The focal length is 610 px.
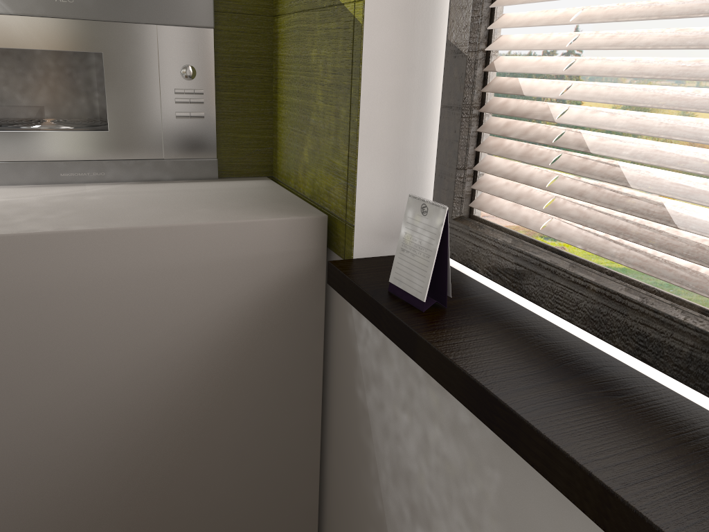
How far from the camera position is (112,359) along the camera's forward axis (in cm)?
120

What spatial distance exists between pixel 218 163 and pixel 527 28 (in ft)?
26.2

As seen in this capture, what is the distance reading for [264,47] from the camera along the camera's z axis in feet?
5.21

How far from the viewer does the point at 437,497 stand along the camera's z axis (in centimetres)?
101

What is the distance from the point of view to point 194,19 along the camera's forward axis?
4.88ft

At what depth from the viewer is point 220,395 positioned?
4.33 feet

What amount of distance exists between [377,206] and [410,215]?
0.21m

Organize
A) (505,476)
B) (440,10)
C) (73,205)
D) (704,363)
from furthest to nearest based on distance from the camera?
(73,205) → (440,10) → (505,476) → (704,363)

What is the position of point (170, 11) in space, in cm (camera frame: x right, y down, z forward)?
(-44, -61, 146)

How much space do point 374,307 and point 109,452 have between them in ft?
2.16

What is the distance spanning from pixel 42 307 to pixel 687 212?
3.46 ft

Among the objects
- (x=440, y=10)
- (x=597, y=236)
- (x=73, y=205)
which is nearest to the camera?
(x=597, y=236)

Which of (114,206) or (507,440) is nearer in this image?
(507,440)

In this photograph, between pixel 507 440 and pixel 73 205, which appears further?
pixel 73 205

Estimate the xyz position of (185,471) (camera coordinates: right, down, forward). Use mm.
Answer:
(-369, 449, 1343)

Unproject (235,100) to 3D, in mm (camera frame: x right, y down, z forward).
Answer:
(-309, -430, 1600)

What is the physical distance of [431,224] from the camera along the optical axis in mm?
975

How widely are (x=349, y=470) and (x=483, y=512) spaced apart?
53cm

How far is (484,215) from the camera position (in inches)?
370

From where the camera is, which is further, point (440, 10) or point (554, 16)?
point (440, 10)

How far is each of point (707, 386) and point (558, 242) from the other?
8.93m

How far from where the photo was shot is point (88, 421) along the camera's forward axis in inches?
48.0

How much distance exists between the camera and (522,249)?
100cm
